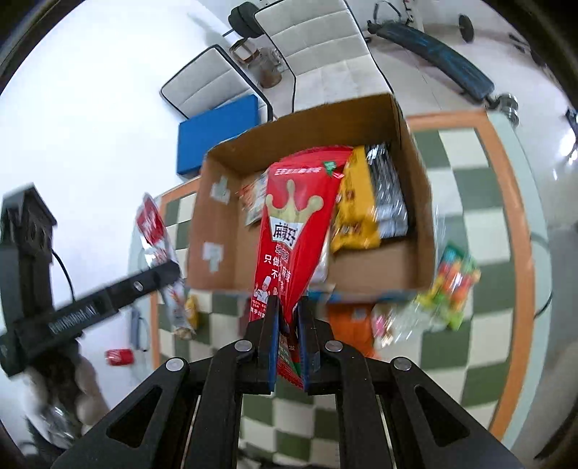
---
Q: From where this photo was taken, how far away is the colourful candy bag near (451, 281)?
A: 0.220 m.
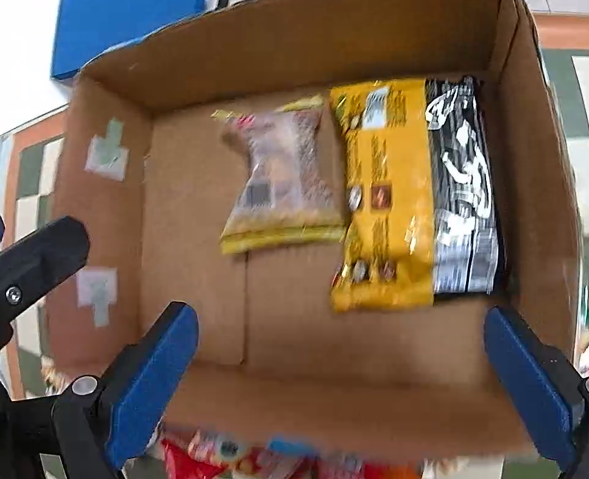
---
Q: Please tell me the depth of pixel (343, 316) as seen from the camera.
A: 0.257 m.
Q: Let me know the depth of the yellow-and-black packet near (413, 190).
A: 0.206 m.
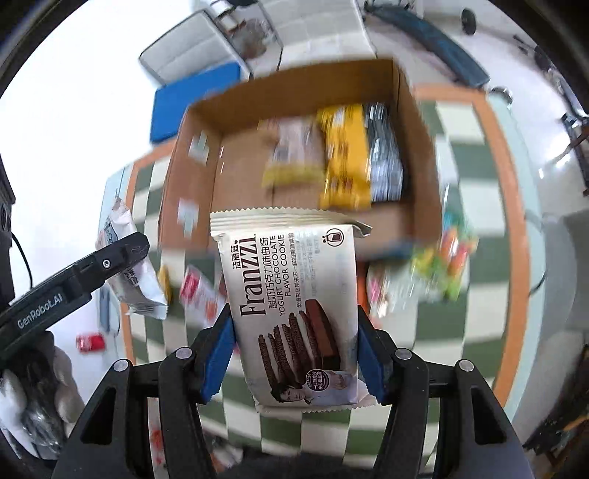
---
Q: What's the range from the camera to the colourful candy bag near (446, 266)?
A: 0.241 m.
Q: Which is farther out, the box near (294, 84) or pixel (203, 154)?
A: Pixel (203, 154).
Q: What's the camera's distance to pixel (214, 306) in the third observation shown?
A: 0.343 m.
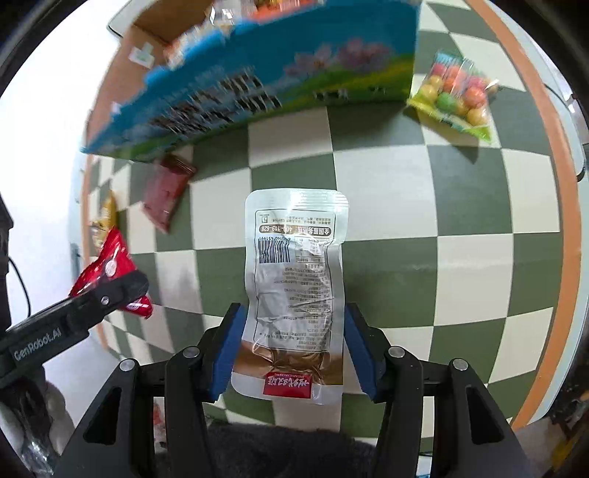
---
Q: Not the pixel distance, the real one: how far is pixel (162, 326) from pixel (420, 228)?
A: 0.322 m.
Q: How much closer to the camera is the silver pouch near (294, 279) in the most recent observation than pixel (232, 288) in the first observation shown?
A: 0.244 m.
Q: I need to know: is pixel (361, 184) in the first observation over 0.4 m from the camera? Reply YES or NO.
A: NO.
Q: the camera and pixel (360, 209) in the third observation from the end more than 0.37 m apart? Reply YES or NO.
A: NO.
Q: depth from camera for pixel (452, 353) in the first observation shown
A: 0.198 m.
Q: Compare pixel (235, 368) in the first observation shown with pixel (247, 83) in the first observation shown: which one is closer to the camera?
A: Pixel (235, 368) in the first observation shown.
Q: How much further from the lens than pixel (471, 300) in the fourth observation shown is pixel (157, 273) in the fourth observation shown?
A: 0.121 m.
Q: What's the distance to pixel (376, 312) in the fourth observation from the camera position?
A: 0.164 m.
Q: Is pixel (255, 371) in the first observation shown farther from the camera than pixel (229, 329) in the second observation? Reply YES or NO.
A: NO.
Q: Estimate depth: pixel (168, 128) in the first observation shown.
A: 0.832 m.
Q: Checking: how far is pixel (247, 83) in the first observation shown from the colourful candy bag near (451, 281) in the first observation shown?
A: 1.008 m.
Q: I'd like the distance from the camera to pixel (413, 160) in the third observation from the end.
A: 0.206 m.
